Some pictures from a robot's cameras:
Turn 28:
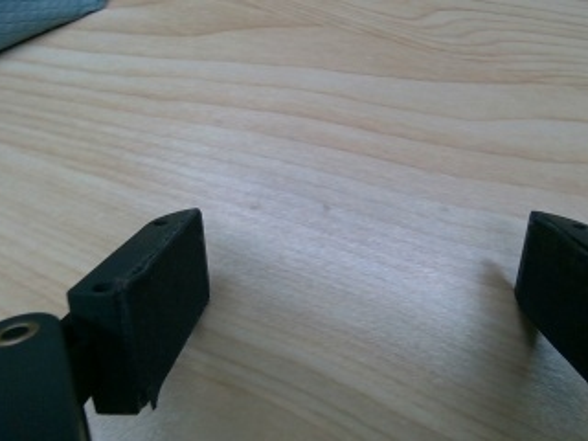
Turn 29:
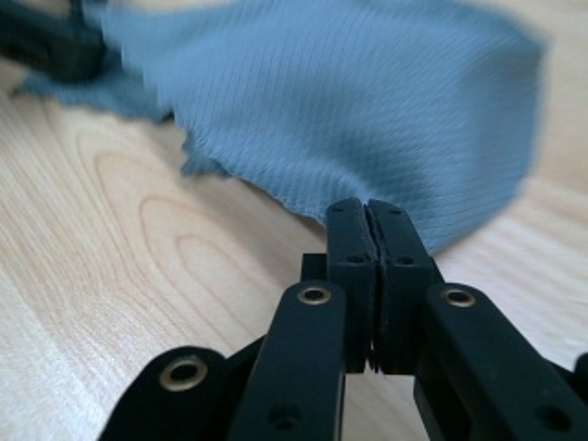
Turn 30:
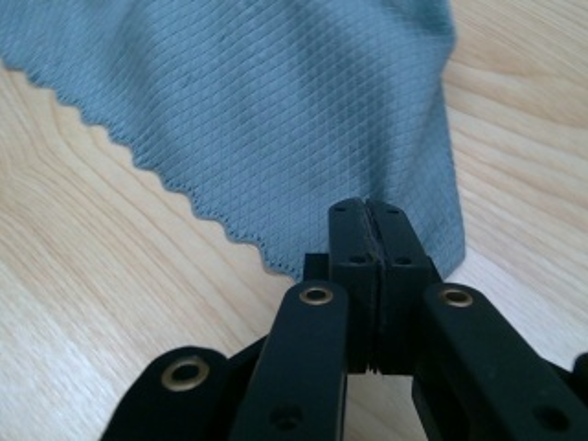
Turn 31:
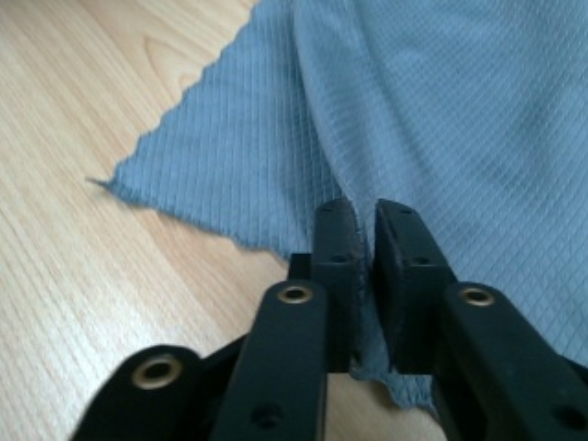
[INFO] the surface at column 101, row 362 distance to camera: 0.112 m.
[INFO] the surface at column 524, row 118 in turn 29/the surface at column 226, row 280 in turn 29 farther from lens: The surface at column 524, row 118 in turn 29.
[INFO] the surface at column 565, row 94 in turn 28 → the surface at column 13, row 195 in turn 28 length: 0.175 m.
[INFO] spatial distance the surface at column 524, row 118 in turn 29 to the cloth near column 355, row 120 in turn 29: 0.074 m.
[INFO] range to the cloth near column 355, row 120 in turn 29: 0.133 m.
